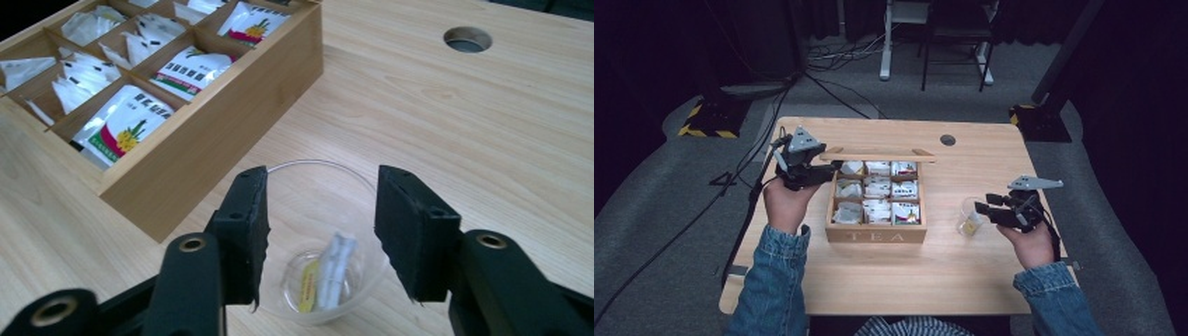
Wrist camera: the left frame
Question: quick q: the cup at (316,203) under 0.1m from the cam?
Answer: no

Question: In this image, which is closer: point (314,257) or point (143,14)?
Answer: point (314,257)

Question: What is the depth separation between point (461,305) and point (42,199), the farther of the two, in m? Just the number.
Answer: 0.195

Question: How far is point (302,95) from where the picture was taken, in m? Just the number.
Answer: 0.306

